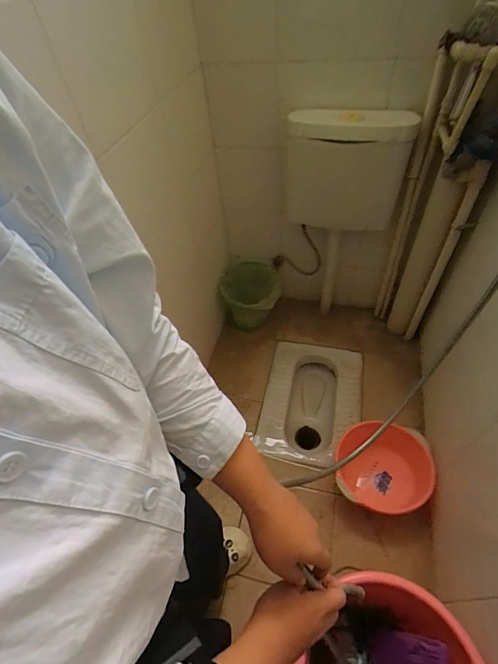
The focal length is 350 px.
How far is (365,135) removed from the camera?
0.944 meters

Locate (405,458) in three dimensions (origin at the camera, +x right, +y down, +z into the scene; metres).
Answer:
(0.503, 0.407, 1.131)

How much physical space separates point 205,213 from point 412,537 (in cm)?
130.4

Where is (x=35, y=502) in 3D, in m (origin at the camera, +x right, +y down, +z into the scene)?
(-0.094, 0.075, 0.154)

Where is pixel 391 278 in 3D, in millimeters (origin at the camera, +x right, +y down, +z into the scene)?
(577, -216, 1420)

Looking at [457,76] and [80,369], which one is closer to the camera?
[80,369]

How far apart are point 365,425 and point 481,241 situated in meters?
0.688

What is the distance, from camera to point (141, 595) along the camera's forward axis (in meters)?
0.197

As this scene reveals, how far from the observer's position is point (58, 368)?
17.9 cm

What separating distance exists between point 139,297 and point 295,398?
1.293 meters

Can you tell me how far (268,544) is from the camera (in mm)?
346

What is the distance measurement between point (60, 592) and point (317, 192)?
118.4 cm

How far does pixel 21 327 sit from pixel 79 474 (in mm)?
76

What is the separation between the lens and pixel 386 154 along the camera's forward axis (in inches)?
39.41

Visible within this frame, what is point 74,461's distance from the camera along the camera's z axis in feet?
0.560

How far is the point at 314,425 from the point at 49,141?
134.9 centimetres

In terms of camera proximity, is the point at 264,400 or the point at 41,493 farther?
the point at 264,400

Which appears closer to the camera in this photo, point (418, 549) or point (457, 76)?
point (457, 76)

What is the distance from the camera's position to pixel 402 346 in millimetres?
1403

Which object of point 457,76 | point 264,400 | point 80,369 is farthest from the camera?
point 264,400

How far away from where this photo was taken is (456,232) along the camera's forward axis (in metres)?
1.114

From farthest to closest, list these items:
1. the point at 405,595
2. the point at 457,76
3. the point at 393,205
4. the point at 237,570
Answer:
the point at 393,205, the point at 237,570, the point at 457,76, the point at 405,595

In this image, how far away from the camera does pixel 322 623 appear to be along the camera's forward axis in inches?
14.40
